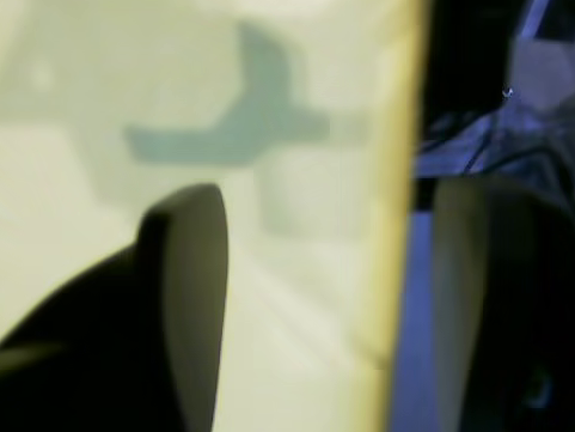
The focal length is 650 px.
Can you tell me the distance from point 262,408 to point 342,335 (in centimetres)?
5.4

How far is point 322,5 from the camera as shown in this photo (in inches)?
6.18

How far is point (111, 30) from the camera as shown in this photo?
16.6cm

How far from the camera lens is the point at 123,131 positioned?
18.4 cm

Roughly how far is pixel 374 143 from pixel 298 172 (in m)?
0.024

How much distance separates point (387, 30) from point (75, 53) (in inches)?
3.04

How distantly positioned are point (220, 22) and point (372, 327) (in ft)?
0.380

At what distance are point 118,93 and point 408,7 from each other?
0.077 meters

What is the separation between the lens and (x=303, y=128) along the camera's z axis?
178 mm

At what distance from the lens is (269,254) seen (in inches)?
8.16

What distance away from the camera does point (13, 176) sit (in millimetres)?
195

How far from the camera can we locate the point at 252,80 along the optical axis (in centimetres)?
17.1

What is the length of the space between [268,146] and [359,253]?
0.154 feet

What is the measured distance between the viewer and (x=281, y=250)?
0.206m

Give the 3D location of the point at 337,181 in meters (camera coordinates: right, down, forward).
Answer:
(0.015, -0.010, 0.188)

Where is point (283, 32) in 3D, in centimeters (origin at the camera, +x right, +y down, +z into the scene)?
(0.0, -4.4, 16.2)

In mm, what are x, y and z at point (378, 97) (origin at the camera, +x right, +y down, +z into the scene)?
(24, -31, 171)

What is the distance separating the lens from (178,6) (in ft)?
0.526
